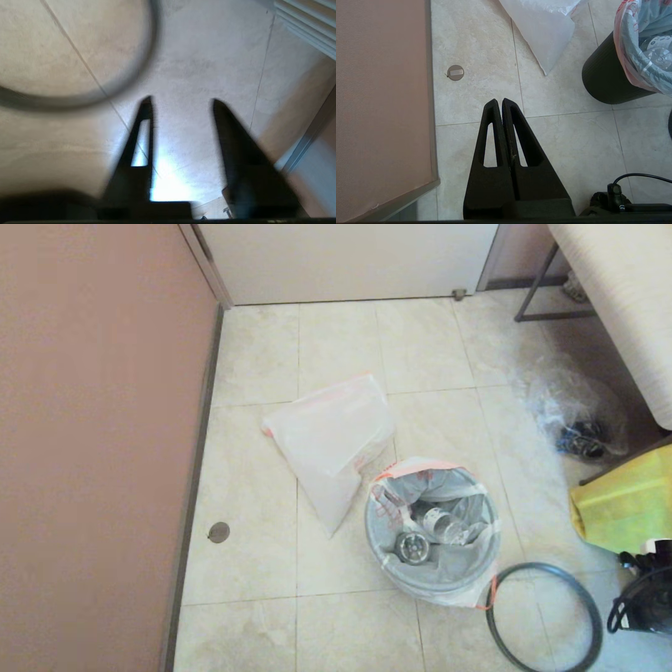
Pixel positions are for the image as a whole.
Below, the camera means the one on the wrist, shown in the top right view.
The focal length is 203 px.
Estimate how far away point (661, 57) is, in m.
0.51
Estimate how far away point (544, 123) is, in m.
0.68
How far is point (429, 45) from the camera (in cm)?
68.4
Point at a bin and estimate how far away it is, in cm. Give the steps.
Position in the image: (606, 82)
Endpoints: (593, 52), (627, 101)
Size in the image = sqrt((627 - 593)^2 + (101 - 52)^2) = 60 px
True size ≈ 19.0 cm
Depth = focal length * true size / size in the image = 203 * 19.0 / 60 = 64.3 cm
